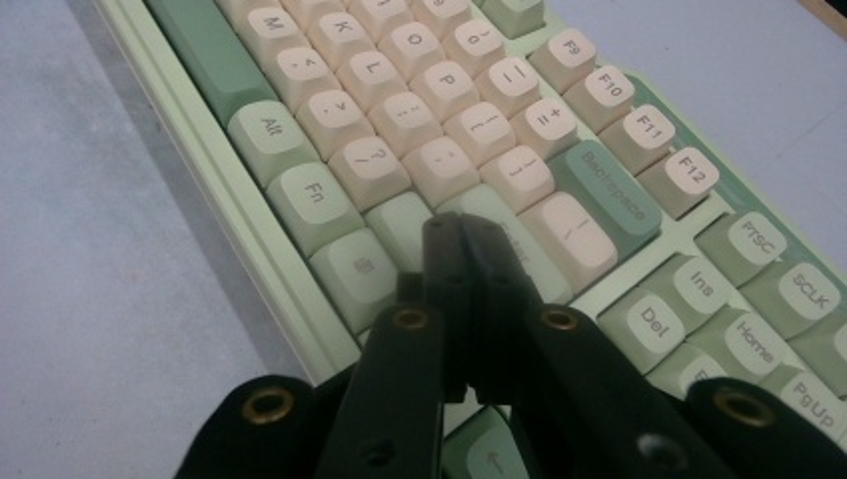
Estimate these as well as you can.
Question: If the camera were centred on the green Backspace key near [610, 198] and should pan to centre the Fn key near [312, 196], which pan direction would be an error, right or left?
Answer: right

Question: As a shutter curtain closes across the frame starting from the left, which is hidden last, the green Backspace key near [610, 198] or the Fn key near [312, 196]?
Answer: the green Backspace key

